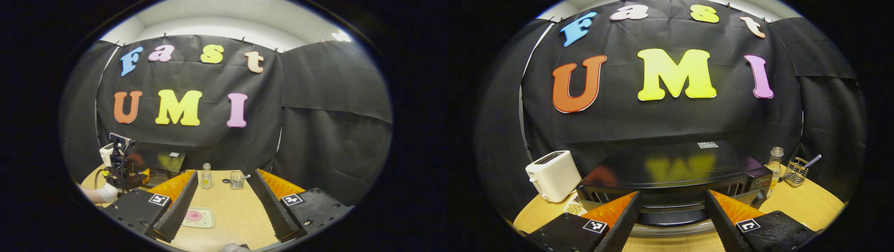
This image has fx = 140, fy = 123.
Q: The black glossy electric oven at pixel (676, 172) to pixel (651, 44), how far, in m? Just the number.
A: 0.652
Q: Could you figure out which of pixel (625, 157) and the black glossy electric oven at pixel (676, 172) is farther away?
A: pixel (625, 157)
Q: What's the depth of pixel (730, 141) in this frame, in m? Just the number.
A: 0.588
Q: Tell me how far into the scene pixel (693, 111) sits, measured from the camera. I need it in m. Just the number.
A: 0.565
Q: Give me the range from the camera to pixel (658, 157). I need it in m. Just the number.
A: 0.263
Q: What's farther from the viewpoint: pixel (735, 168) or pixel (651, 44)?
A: pixel (651, 44)
